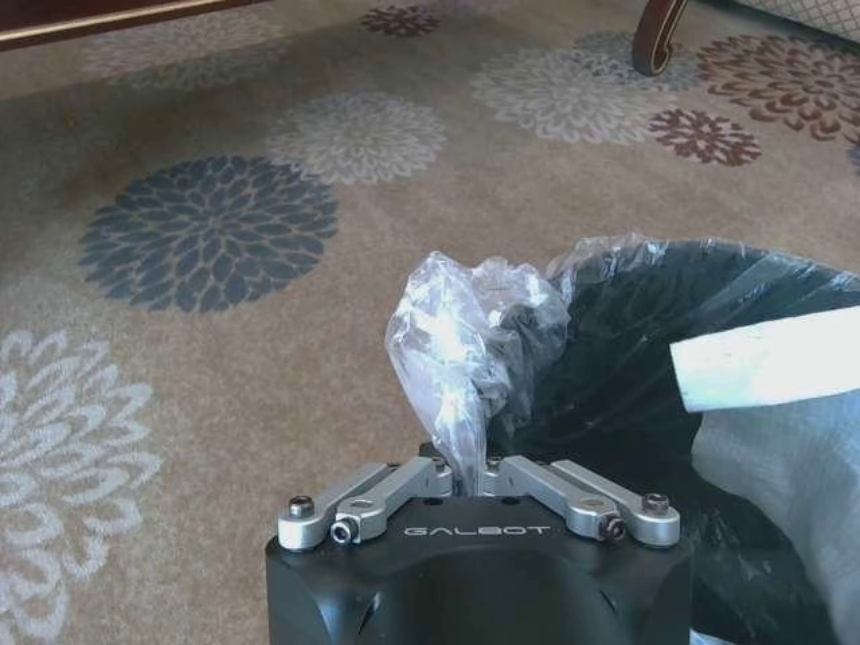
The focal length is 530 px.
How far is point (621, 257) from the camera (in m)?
0.217
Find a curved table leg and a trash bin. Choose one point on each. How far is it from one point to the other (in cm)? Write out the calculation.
Curved table leg: pixel (659, 23), depth: about 112.3 cm
Trash bin: pixel (593, 397), depth: about 23.8 cm
Difference in the image plane: about 80.0 cm
Depth difference = 112.3 - 23.8 = 88.5 cm
Straight-line distance = sqrt(difference in the image plane^2 + depth difference^2) = sqrt(80.0^2 + 88.5^2) = 119.3 cm
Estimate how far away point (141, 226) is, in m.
0.799
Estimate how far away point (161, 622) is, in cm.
45.8
